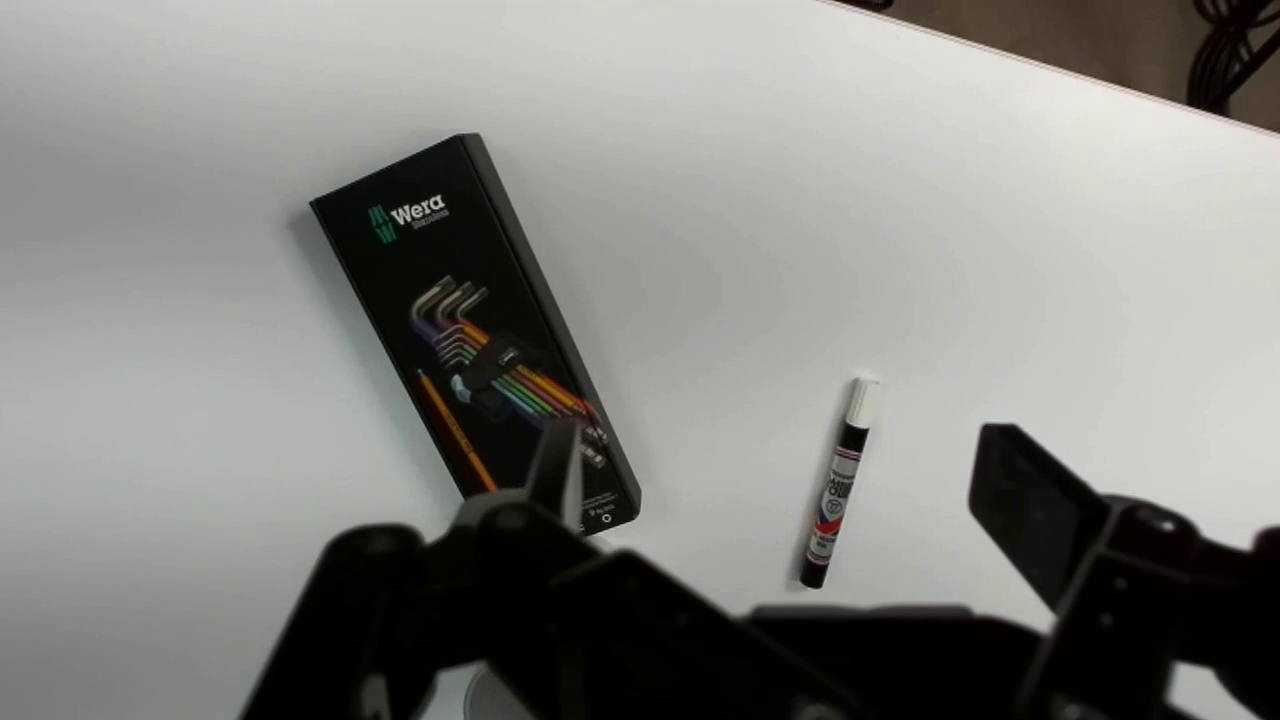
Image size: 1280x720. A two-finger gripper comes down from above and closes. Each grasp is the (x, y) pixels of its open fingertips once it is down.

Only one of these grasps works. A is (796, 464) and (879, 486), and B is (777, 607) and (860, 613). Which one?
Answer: A

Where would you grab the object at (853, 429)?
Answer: [[807, 478], [862, 489]]

